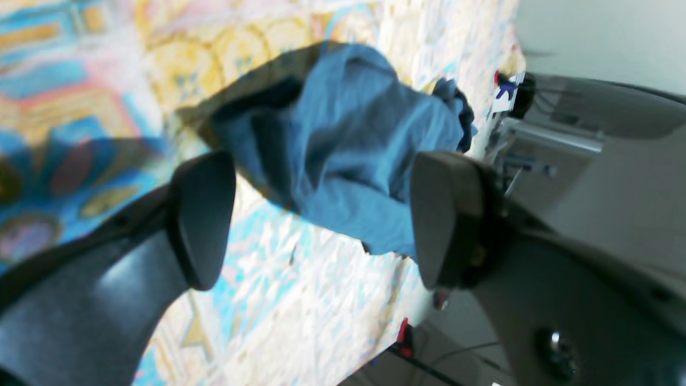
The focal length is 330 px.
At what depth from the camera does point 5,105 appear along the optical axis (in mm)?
74

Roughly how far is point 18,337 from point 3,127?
0.188 ft

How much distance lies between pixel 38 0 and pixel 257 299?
16.7 centimetres

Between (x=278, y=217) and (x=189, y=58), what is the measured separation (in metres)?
0.100

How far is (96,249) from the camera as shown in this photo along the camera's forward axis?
2.36 inches

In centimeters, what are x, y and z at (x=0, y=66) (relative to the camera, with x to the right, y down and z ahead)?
(-7.9, -2.9, 7.1)

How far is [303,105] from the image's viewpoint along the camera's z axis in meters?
0.163

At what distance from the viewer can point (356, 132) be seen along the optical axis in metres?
0.215

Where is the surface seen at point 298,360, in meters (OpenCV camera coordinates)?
(-0.039, 0.145, 0.279)

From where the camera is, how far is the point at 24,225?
85 millimetres

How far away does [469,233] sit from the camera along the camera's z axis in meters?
0.079

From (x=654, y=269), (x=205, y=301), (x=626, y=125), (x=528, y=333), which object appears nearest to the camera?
(x=528, y=333)

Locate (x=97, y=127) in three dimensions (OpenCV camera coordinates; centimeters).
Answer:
(-7.2, -1.9, 9.3)

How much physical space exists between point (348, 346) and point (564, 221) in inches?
84.08

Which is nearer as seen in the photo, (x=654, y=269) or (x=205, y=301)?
(x=205, y=301)

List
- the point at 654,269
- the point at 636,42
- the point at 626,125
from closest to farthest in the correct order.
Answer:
the point at 636,42
the point at 626,125
the point at 654,269

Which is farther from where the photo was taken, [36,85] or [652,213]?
[652,213]

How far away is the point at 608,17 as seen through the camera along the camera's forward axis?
68.5 cm

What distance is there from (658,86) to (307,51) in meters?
1.034

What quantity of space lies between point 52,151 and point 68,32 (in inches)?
1.24

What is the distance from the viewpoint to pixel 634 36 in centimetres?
70.3

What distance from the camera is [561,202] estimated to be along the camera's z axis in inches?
80.88

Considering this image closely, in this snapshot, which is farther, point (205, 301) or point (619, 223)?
point (619, 223)
